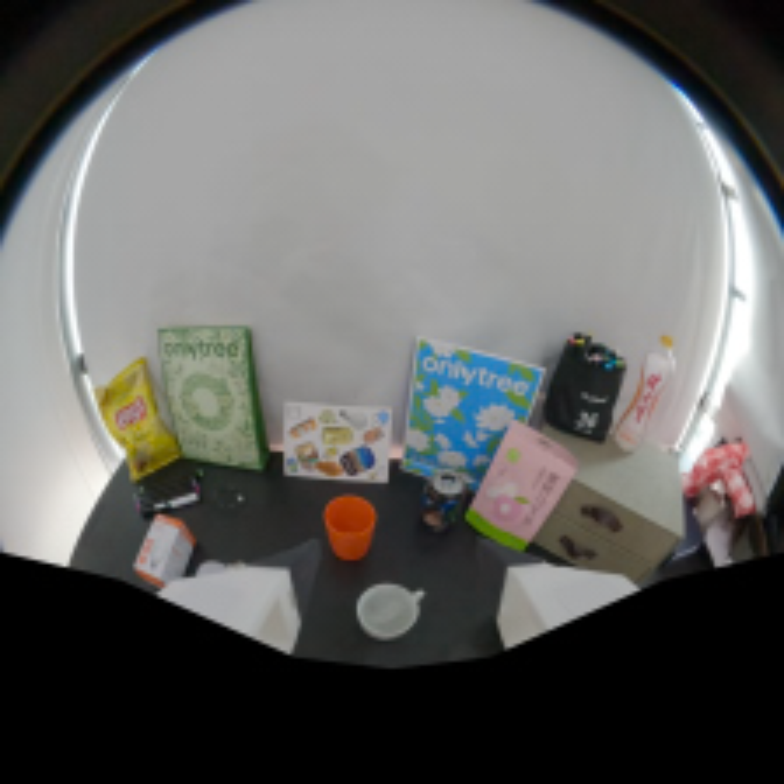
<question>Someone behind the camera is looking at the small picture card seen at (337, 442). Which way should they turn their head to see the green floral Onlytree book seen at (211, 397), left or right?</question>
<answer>left</answer>
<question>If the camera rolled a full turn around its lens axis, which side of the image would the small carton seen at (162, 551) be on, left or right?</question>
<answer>left</answer>
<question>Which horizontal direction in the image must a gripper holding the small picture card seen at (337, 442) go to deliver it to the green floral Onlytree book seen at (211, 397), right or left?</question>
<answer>left</answer>
